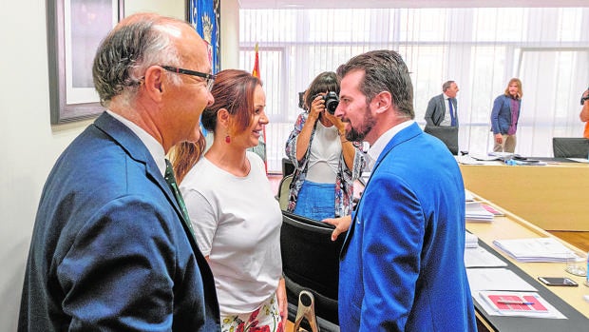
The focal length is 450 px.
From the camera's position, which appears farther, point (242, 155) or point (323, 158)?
point (323, 158)

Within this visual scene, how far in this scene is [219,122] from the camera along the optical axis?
1.45 metres

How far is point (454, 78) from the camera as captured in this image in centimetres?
775

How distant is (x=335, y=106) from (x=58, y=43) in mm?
1476

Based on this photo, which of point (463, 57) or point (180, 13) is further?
point (463, 57)

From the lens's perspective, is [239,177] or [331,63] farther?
[331,63]

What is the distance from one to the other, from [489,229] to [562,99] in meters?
6.46

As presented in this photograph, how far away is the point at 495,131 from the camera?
23.2 ft

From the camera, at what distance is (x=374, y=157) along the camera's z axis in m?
1.44

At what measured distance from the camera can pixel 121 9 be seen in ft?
4.96

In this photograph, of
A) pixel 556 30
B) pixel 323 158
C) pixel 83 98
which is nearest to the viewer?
pixel 83 98

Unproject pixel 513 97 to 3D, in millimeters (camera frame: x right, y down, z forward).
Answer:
(3391, -1059, 6902)

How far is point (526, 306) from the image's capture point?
152cm

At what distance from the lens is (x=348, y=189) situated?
8.27ft

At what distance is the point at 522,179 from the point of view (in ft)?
15.5

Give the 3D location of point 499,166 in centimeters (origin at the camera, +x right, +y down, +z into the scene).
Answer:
(216, 1, 470)

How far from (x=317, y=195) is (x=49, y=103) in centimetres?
164

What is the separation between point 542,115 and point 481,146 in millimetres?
1143

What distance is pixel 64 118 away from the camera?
110 cm

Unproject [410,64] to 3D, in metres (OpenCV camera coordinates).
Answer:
(2.03, -1.77, 7.77)

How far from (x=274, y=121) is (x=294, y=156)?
5626 mm

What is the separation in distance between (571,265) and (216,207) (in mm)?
1624

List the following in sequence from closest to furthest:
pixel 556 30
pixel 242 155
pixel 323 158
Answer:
pixel 242 155 < pixel 323 158 < pixel 556 30
